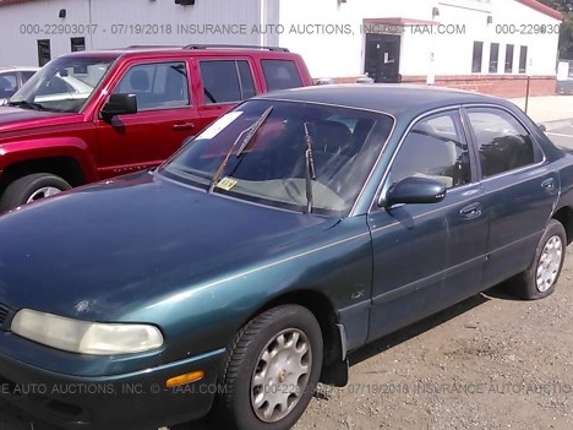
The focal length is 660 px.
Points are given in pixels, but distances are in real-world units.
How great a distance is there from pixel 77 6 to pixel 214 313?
21806 mm

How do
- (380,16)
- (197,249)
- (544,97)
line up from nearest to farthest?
1. (197,249)
2. (380,16)
3. (544,97)

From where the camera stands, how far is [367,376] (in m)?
3.90

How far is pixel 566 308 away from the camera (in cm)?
516

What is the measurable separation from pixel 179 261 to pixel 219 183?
1043 mm

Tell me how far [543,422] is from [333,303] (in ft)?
4.35

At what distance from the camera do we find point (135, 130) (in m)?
6.28

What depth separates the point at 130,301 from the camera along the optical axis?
265 cm

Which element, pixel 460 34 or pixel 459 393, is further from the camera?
pixel 460 34

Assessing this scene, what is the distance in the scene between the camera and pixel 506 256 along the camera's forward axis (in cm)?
459

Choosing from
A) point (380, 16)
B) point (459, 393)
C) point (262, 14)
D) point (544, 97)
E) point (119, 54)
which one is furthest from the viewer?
point (544, 97)

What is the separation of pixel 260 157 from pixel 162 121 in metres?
2.78

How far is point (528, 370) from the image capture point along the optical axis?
4.11 meters

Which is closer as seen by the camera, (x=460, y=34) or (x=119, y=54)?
(x=119, y=54)

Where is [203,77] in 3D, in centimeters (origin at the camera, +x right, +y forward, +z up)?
(-85, 678, 141)

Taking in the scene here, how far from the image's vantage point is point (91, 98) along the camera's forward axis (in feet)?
20.2

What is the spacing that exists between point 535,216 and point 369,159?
176 centimetres

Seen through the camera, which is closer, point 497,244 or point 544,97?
point 497,244

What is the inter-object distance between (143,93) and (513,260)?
3.82m

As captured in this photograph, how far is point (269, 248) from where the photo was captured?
122 inches

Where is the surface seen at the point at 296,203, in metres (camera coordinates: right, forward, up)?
(0.06, 3.56, 0.06)

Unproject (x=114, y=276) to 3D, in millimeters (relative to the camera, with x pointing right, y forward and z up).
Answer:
(-746, 2798, -265)

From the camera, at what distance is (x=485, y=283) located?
4.46 metres
